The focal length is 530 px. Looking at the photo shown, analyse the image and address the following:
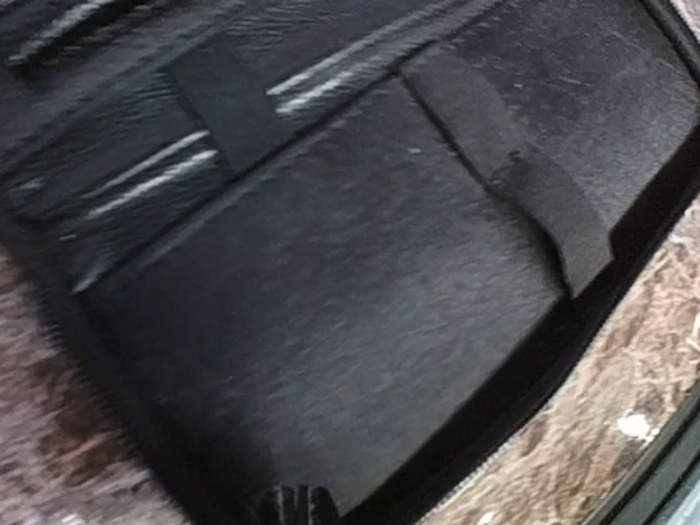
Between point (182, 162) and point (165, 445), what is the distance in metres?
0.062

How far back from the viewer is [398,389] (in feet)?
0.397

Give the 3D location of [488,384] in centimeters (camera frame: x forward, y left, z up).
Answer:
(12.7, -3.4, -3.0)

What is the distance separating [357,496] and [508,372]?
0.156 ft

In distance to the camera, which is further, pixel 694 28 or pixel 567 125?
pixel 694 28

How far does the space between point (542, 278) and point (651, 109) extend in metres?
0.078

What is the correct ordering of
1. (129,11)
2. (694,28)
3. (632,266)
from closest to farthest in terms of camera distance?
(129,11) → (632,266) → (694,28)

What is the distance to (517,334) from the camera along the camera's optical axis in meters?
0.131

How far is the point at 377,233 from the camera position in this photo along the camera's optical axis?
123mm

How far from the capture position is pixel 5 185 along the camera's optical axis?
9.5 centimetres

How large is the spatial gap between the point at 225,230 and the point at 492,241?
0.214ft

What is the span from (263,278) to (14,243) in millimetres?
55

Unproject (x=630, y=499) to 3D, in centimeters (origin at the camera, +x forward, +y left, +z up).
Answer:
(19.7, -12.5, -10.3)

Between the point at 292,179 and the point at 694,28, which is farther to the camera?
the point at 694,28

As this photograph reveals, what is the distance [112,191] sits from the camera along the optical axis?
0.106 metres

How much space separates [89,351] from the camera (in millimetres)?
104

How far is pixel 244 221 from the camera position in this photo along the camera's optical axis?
0.115m

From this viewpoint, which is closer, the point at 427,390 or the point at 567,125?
the point at 427,390

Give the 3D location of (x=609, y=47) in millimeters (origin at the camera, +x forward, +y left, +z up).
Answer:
(154, -88, 69)

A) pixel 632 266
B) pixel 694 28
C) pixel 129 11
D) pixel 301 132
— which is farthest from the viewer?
pixel 694 28

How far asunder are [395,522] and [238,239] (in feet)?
0.245

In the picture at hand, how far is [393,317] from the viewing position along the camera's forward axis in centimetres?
12.2

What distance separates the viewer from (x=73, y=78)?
0.318ft
